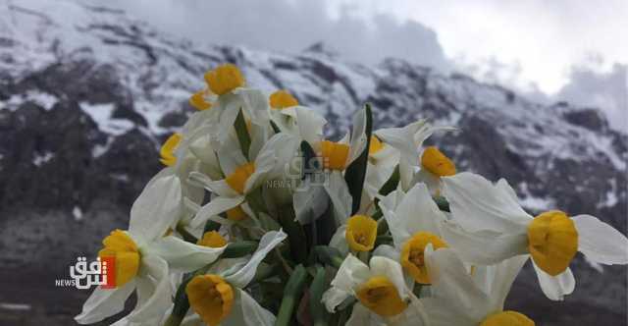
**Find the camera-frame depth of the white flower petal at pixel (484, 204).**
21.5 cm

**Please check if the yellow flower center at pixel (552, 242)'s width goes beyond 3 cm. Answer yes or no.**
No

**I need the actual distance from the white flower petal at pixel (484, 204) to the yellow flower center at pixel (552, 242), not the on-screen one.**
1.8 cm

